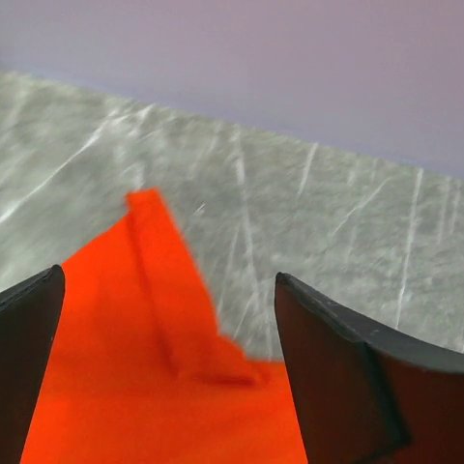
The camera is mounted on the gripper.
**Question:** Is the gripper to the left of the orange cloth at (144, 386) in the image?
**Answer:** nope

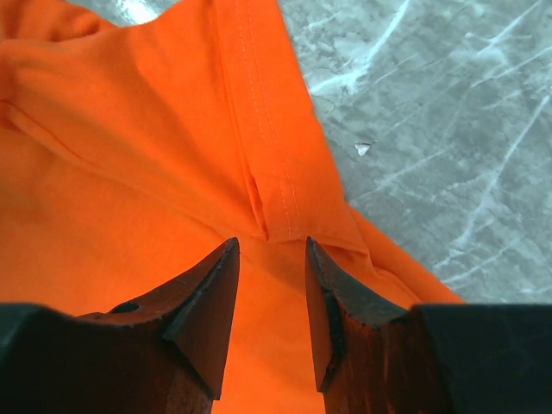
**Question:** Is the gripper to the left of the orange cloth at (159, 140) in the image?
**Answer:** nope

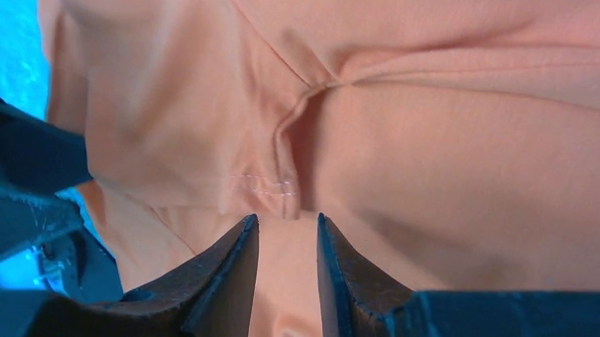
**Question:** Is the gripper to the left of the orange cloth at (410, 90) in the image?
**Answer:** yep

